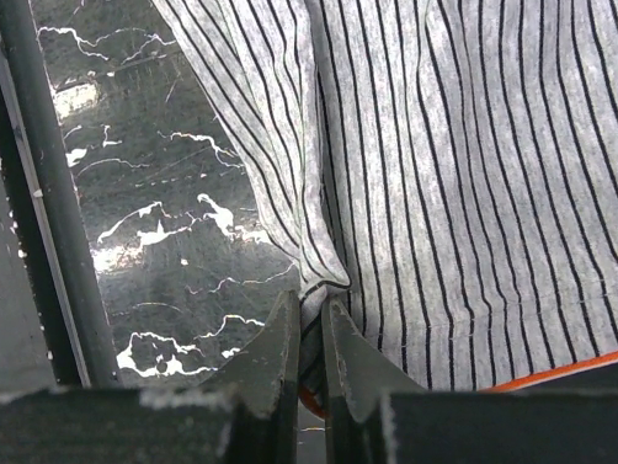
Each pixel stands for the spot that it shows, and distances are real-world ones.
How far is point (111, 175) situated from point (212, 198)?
55mm

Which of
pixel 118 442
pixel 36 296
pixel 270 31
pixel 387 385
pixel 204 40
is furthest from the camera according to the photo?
pixel 36 296

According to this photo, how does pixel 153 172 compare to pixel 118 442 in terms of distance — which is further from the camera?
pixel 153 172

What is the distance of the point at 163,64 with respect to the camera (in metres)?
0.216

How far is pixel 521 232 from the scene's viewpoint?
0.553ft

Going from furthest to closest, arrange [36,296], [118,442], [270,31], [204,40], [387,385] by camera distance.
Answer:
[36,296]
[204,40]
[270,31]
[387,385]
[118,442]

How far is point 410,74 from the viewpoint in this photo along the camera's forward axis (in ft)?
0.547

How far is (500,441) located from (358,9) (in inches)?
6.67

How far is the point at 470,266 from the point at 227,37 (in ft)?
0.437

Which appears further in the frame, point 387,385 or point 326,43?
point 326,43

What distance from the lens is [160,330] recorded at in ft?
0.778

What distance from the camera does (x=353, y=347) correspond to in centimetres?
10.0

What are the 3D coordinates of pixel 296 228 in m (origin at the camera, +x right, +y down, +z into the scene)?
(-0.005, -0.001, 0.190)

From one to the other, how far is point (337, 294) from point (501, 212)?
66mm

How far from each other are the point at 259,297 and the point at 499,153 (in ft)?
0.382

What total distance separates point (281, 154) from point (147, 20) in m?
0.091

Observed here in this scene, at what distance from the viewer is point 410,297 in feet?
0.580

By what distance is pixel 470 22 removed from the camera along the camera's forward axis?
0.521 feet

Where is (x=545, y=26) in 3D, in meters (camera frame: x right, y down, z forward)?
(0.078, -0.068, 0.158)

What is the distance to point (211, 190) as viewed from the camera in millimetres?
217

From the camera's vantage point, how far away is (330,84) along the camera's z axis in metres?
0.179

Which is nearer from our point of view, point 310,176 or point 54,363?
point 310,176

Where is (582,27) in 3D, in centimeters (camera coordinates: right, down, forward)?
(9.0, -6.7, 15.6)
